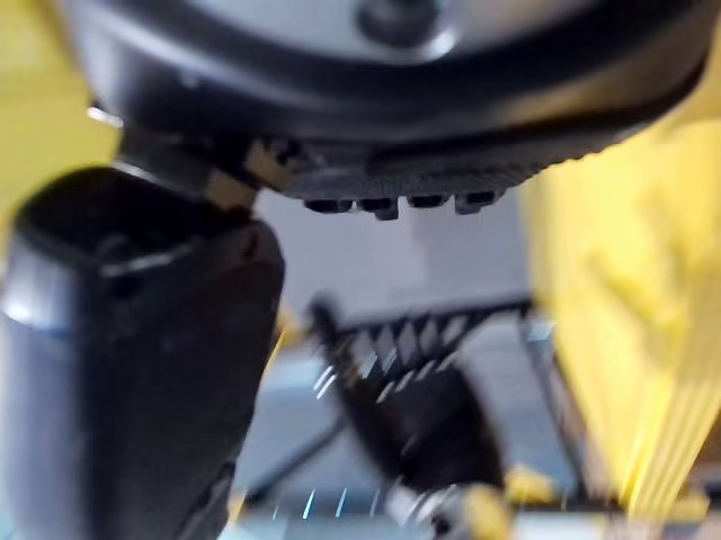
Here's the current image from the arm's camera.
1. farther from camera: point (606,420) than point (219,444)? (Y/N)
Y.
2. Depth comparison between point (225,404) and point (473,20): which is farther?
Point (225,404).
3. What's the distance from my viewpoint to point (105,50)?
Roughly 4.2 cm.
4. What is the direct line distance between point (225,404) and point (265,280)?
Roughly 2.4 cm.
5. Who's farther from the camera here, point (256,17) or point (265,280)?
Point (265,280).
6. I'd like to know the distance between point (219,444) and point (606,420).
Roughly 50.0 cm.
